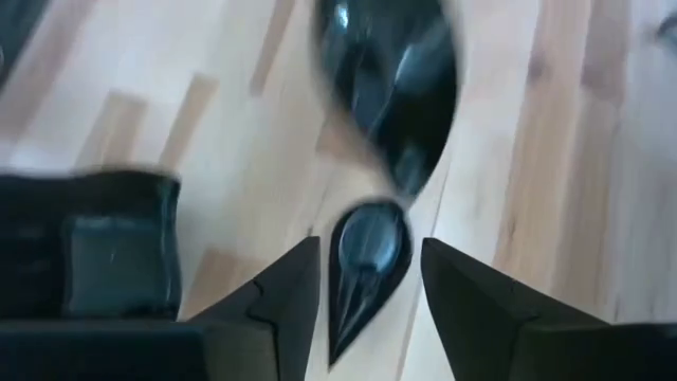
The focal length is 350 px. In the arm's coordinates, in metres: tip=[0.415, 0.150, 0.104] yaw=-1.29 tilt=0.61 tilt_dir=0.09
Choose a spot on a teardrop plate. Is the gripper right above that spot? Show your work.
Teardrop plate: pixel (364, 254)
Spot straight below the gripper: (337, 261)
Offset right in the picture ≈ 0.017 m
Offset up in the picture ≈ 0.004 m
Picture right, in the arm's axes = (cos(yaw), sin(yaw)) = (cos(-1.29), sin(-1.29)) = (0.277, -0.961)
Picture up, in the arm's axes = (-sin(yaw), cos(yaw)) = (0.961, 0.277)
Move = offset right × picture right + offset up × picture up = 0.017 × (0.277, -0.961) + 0.004 × (0.961, 0.277) = (0.009, -0.015) m
Target = tip + move = (0.415, 0.150) + (0.009, -0.015) = (0.424, 0.135) m
Length of the move = √(0.009² + (-0.015)²) = 0.017 m
Lined up (within 0.02 m)? 0.017 < 0.02, so yes
